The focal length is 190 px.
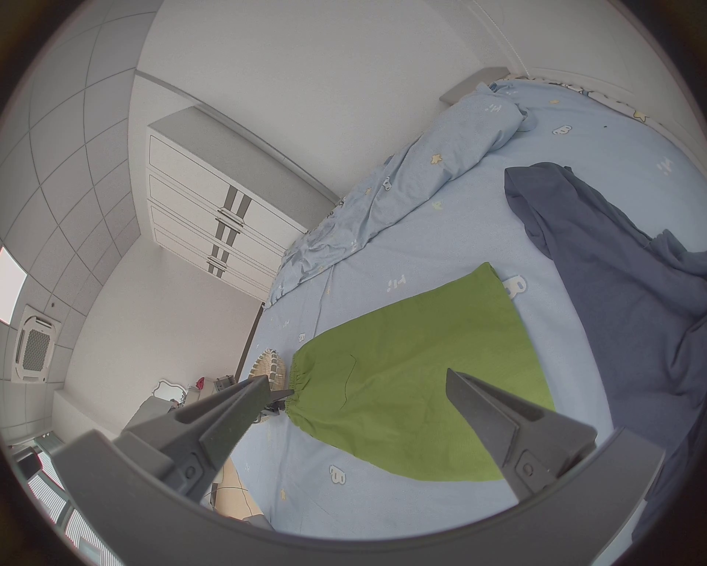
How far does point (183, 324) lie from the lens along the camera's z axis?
2249 millimetres

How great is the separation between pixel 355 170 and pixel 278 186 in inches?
24.61

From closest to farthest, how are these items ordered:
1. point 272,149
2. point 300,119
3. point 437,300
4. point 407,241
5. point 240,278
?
point 437,300 → point 407,241 → point 300,119 → point 272,149 → point 240,278

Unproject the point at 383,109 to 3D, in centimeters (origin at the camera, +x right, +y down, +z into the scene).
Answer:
(20.9, -117.6, 100.5)

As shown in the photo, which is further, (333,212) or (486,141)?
(333,212)

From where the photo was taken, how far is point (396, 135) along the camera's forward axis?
1136 mm

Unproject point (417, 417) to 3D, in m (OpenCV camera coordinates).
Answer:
(0.092, 0.189, 0.230)

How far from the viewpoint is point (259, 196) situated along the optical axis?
1165 millimetres

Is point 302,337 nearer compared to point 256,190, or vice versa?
point 302,337

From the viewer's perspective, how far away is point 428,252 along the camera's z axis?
0.386m

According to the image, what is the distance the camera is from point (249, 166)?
1170 millimetres

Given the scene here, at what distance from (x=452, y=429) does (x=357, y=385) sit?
0.604ft

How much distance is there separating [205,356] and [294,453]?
9.941 ft

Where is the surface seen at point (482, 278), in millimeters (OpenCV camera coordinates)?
(199, -8, 261)

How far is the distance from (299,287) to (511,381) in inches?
35.46

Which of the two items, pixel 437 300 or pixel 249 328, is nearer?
pixel 437 300

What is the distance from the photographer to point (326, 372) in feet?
1.337

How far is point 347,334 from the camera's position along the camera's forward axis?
0.422m

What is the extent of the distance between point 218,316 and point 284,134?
8.809 ft

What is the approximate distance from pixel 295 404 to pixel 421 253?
0.447 m

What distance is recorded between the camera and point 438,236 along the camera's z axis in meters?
0.386

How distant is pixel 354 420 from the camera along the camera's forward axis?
0.285 m

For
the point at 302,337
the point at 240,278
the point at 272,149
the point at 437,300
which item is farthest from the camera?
the point at 240,278
